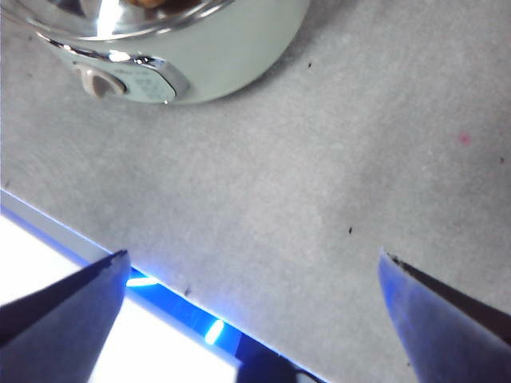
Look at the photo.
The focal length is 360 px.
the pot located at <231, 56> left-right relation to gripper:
left
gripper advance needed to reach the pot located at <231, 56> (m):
0.182
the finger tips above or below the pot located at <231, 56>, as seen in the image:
below
